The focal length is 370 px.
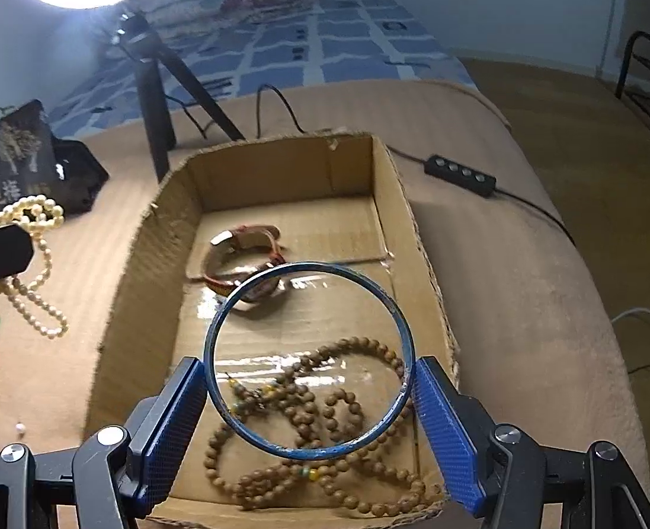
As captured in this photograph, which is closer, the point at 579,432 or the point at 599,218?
the point at 579,432

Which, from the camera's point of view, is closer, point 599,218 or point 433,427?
point 433,427

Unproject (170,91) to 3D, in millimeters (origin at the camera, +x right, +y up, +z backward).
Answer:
(-285, 325, -584)

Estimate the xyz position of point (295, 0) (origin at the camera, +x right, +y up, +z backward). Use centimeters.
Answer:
(-7.3, 74.6, -83.5)

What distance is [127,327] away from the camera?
0.631ft

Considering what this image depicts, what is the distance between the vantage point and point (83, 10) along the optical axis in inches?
28.45

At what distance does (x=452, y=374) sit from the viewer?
0.14m

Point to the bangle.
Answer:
(310, 360)

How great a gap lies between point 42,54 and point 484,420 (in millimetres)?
1160

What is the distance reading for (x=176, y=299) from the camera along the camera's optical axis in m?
0.25

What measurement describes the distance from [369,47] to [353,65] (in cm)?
12.4

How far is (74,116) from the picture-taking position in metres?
0.62

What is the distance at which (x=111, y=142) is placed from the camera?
459mm

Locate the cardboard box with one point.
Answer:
(127, 287)

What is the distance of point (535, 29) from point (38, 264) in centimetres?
188.8

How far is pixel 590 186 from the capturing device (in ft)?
2.58

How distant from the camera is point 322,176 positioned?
29.6 cm

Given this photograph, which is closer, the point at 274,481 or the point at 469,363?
the point at 274,481

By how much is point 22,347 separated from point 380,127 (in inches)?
17.24
